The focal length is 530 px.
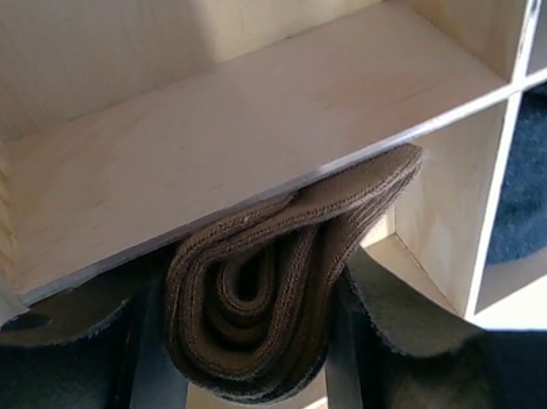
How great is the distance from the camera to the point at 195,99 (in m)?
0.123

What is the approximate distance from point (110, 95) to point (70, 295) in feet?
0.173

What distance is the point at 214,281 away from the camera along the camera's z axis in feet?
0.355

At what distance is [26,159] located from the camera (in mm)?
117

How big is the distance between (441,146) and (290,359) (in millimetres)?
79

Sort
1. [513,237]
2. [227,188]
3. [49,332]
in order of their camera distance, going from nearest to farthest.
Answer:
[49,332]
[227,188]
[513,237]

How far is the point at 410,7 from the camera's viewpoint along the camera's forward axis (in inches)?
5.23

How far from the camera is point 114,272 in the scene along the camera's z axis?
0.101 m

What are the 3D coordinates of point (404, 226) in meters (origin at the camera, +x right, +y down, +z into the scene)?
(0.051, 0.008, 0.206)

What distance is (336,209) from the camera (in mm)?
104

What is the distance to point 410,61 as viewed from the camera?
4.73 inches

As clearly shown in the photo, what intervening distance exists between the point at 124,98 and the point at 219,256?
0.048 metres

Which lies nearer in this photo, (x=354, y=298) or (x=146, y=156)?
(x=354, y=298)

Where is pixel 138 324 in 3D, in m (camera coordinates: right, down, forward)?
(-0.019, 0.016, 0.076)

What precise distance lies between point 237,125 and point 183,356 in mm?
49

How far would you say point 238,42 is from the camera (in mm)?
128

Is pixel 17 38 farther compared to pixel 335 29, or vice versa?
pixel 335 29
